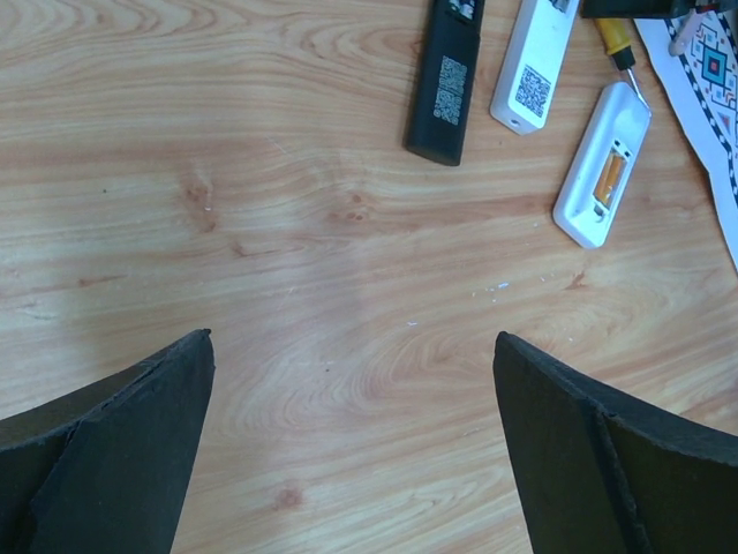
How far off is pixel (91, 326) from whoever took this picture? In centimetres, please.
23.4 cm.
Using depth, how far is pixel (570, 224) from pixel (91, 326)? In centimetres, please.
About 31.1 cm apart.
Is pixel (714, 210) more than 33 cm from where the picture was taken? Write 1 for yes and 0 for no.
1
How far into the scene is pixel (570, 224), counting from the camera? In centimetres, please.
It's about 36.2 cm away.
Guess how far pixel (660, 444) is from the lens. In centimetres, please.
The depth is 7.2 cm.
